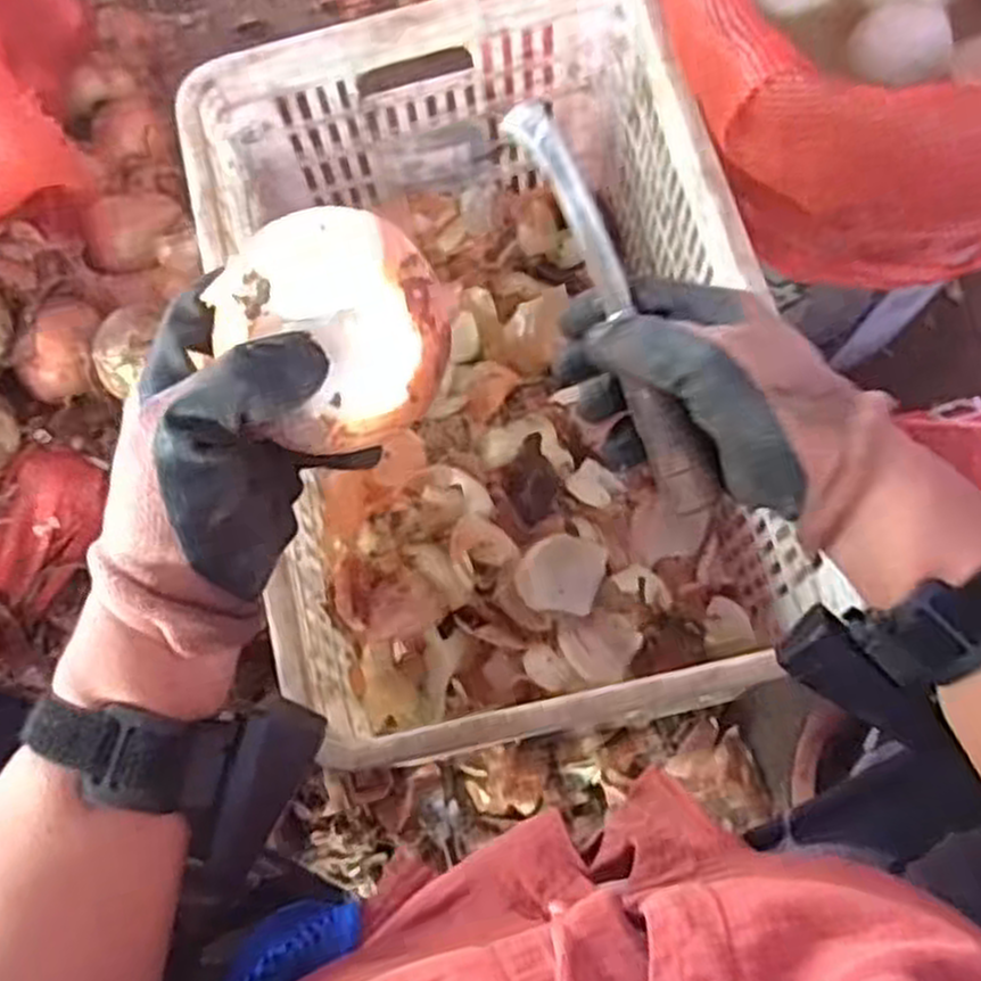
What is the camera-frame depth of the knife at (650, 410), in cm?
41.0
